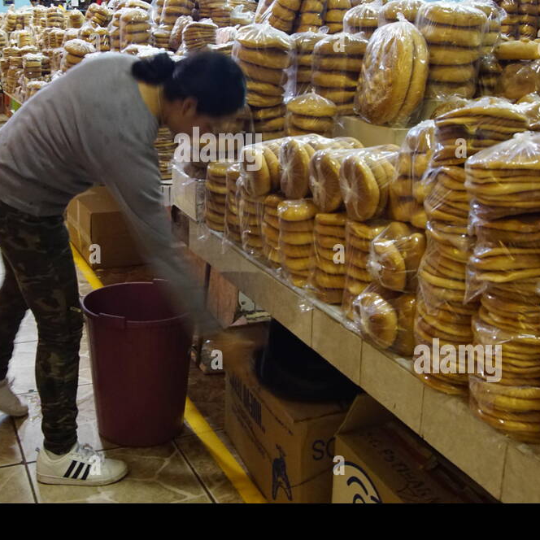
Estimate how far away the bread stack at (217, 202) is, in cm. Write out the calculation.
Opposite edges: (219, 161), (214, 231)
Physical size ≈ 28.4 cm
Size in pixels = √((219 - 214)² + (231 - 161)²) = 70 px
Focal length ≈ 750 px
Distance = focal length × physical size / size in pixels = 750 × 28.4 / 70 = 304.3 cm
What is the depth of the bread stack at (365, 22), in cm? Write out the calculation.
Opposite edges: (342, 20), (379, 20)
Physical size ≈ 15.3 cm
Size in pixels = 379 - 342 = 37 px
Distance = focal length × physical size / size in pixels = 750 × 15.3 / 37 = 310.1 cm
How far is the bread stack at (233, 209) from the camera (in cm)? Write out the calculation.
Opposite edges: (233, 163), (234, 242)
Physical size ≈ 30.6 cm
Size in pixels = √((234 - 233)² + (242 - 163)²) = 79 px
Distance = focal length × physical size / size in pixels = 750 × 30.6 / 79 = 290.5 cm
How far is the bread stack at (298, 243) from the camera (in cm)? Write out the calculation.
Opposite edges: (298, 199), (294, 285)
Physical size ≈ 27.6 cm
Size in pixels = √((298 - 294)² + (285 - 199)²) = 86 px
Distance = focal length × physical size / size in pixels = 750 × 27.6 / 86 = 240.7 cm
